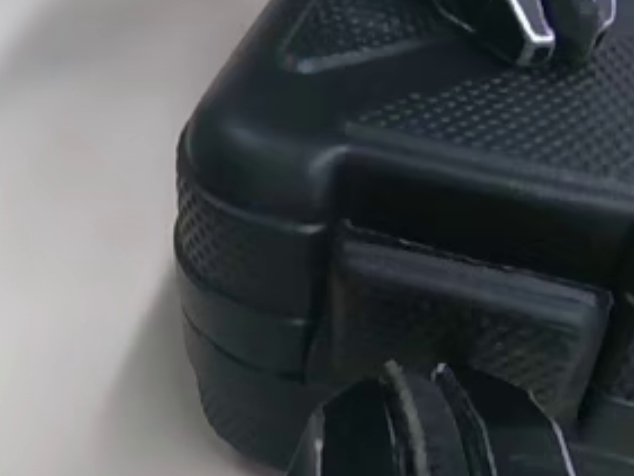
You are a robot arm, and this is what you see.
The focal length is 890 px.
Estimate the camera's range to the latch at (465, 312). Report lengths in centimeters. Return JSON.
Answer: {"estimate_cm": 9.6}
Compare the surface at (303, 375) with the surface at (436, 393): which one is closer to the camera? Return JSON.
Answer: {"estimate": "surface at (436, 393)"}
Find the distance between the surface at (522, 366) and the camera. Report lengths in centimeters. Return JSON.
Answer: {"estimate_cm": 9.8}
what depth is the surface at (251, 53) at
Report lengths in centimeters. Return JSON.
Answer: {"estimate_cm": 11.0}
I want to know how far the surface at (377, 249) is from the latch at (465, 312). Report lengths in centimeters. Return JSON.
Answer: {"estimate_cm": 1.2}
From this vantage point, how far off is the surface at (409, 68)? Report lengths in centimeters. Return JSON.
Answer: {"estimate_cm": 10.7}
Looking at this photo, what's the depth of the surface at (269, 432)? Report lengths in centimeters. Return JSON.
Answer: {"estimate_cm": 12.4}
